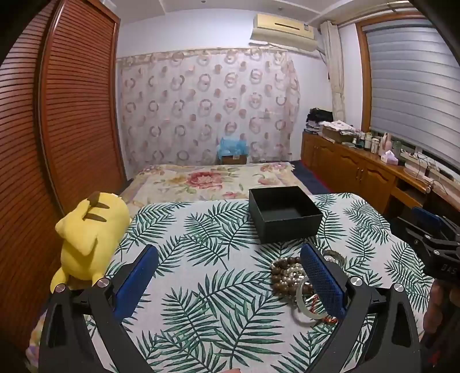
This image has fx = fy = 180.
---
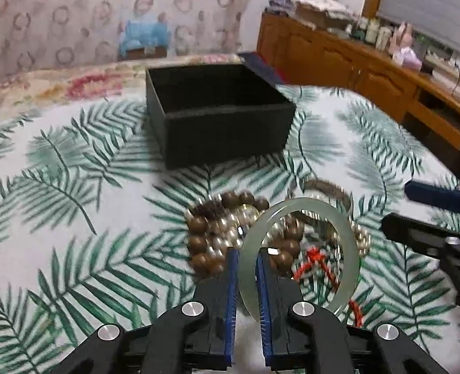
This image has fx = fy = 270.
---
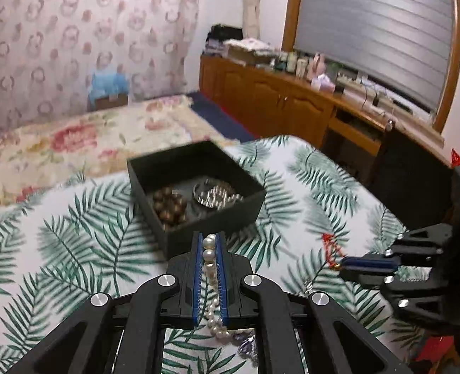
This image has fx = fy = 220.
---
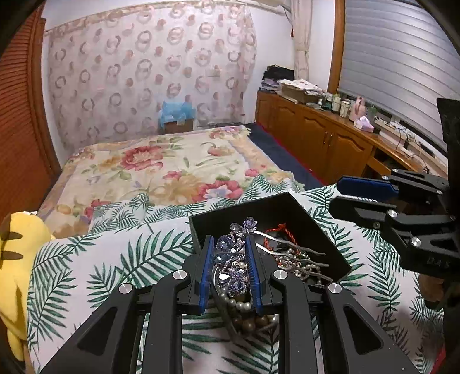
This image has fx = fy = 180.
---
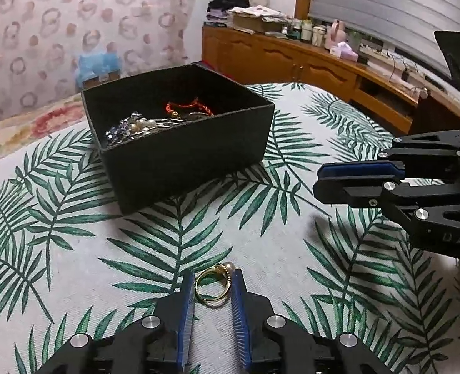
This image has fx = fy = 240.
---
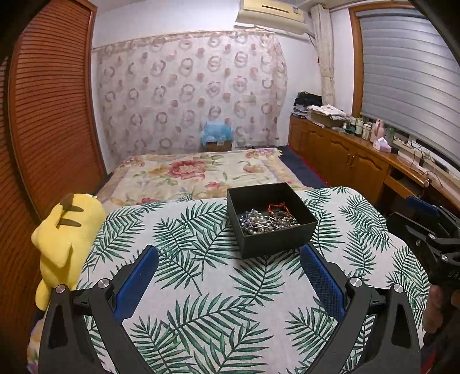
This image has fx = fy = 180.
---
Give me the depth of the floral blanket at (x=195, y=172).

1.158 m

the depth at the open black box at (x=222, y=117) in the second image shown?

0.224 m

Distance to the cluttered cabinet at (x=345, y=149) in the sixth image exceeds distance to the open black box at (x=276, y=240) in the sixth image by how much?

1.046 m

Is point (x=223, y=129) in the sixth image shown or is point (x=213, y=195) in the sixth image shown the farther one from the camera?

point (x=223, y=129) in the sixth image shown

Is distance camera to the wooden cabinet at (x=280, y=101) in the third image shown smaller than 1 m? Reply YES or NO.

NO

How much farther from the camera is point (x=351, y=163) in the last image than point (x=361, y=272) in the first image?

1.008 m

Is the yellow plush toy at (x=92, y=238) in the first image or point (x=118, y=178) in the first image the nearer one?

the yellow plush toy at (x=92, y=238) in the first image

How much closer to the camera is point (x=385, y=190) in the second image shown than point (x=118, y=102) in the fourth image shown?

1.166 m

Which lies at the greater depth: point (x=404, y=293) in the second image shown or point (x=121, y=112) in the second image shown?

point (x=121, y=112) in the second image shown

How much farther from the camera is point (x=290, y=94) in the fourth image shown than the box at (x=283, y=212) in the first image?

1.126 m

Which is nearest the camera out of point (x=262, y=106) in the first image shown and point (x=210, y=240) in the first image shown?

point (x=210, y=240) in the first image shown

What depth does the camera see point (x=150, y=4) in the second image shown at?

1.641 m

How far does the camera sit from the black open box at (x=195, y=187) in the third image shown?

0.291 m

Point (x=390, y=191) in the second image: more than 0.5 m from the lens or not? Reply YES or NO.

NO

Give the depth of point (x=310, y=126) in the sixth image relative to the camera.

1.757 m

